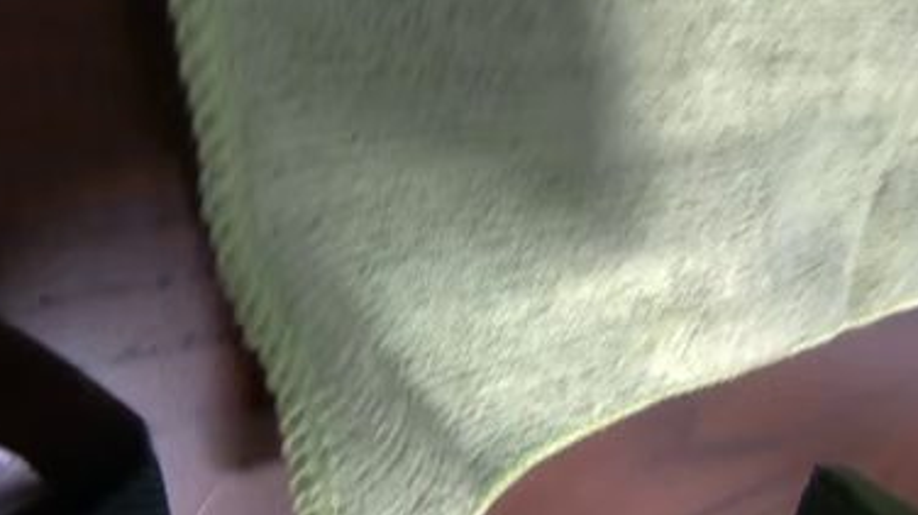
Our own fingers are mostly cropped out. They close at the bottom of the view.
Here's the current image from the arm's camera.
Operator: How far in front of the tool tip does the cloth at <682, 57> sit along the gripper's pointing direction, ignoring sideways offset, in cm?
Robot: 5.3
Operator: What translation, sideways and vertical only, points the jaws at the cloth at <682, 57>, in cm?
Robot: 3.3 to the right / 4.0 up
